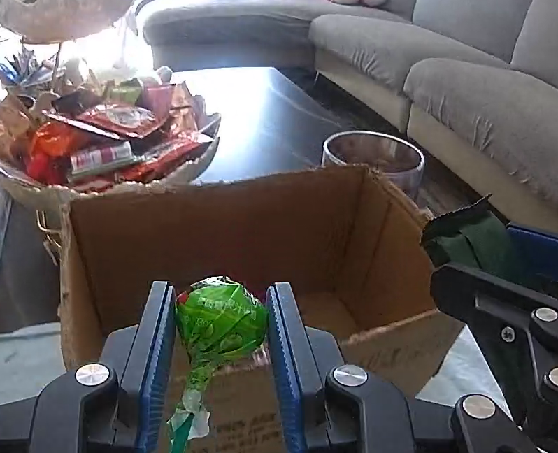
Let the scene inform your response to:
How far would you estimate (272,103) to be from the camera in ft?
2.771

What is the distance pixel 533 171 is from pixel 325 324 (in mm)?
768

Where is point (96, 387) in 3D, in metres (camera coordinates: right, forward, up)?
(-0.033, 0.071, -0.031)

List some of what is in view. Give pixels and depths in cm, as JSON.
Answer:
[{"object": "upright lollipop", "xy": [222, 318], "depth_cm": 11.2}]

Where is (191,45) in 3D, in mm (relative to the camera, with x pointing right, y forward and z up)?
(-367, 1713, 780)

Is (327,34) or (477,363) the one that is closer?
(477,363)

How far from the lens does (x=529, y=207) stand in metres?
0.951

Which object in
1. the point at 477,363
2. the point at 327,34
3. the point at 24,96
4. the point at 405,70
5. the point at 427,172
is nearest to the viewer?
the point at 477,363

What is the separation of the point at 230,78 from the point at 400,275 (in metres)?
0.762

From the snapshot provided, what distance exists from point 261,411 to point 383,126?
5.440 feet

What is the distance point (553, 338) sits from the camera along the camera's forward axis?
10.1cm

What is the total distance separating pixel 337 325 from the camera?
15.26 inches

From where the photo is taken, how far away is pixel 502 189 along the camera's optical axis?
1027 mm

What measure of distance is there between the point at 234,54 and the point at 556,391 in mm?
1897

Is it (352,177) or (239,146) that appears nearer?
(352,177)

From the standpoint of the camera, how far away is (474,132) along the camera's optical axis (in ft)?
3.407

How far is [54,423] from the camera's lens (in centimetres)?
6.0

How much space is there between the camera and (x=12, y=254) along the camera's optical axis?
0.424 metres
